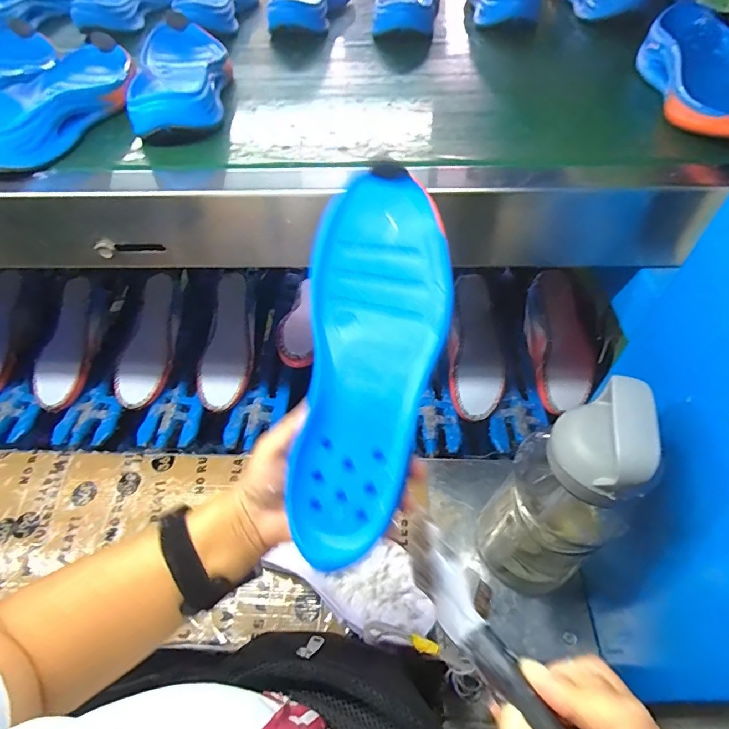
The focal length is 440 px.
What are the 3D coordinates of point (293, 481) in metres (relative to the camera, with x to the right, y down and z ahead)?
(-0.049, 0.081, 0.302)

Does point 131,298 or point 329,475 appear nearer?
point 329,475

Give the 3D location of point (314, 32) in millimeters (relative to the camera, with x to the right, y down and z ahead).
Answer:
(-69, -463, 612)

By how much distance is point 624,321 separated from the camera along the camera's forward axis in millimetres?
440

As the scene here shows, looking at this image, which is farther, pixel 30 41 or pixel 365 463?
pixel 30 41

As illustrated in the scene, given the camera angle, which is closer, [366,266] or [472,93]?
[366,266]

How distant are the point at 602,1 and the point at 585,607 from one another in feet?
2.592

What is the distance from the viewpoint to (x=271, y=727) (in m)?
0.232

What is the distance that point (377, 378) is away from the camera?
31.1cm

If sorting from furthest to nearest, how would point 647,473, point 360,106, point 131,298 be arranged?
1. point 131,298
2. point 360,106
3. point 647,473

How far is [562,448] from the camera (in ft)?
1.159

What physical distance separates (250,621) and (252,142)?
20.84 inches

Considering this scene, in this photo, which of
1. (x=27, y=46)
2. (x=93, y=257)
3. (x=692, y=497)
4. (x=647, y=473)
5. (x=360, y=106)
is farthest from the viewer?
(x=27, y=46)

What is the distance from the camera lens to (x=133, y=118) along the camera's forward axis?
1.370ft

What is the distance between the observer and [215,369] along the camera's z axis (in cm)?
75.8

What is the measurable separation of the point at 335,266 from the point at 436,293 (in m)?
0.074

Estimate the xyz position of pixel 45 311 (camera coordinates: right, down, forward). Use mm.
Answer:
(-581, -96, 798)

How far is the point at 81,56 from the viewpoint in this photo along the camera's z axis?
0.529 meters

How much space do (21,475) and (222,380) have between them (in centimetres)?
30.7

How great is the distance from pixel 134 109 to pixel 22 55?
31.3cm

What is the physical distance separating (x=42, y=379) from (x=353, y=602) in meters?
0.648

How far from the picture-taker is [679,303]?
14.31 inches

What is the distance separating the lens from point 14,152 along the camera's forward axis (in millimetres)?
386
